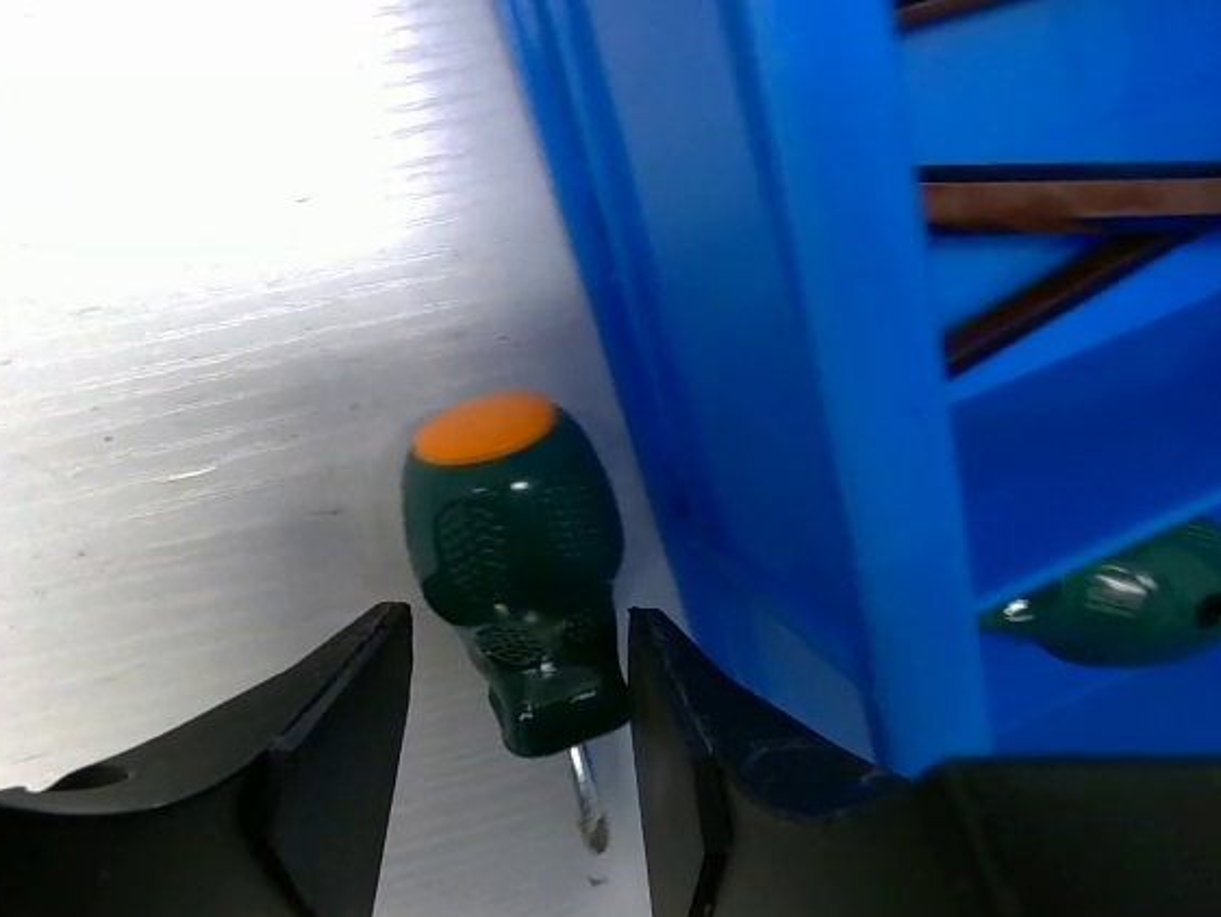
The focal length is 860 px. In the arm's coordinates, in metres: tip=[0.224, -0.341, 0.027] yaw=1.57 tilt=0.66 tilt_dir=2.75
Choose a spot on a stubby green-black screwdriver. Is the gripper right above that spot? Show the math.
Stubby green-black screwdriver: at (515, 555)
Where the gripper would land: (515, 625)
Gap right in the picture ≈ -0.004 m
Gap up in the picture ≈ 0.019 m
Picture right, in the arm's axes = (cos(yaw), sin(yaw)) = (cos(1.57), sin(1.57)) = (0.001, 1.000)
Picture up, in the arm's axes = (-sin(yaw), cos(yaw)) = (-1.000, 0.001)
Move = gap right × picture right + gap up × picture up = -0.004 × (0.001, 1.000) + 0.019 × (-1.000, 0.001) = (-0.019, -0.004) m
Target = tip + move = (0.224, -0.341) + (-0.019, -0.004) = (0.205, -0.345) m
Length of the move = √((-0.019)² + (-0.004)²) = 0.019 m
Lined up (within 0.02 m)? 0.019 < 0.02, so yes
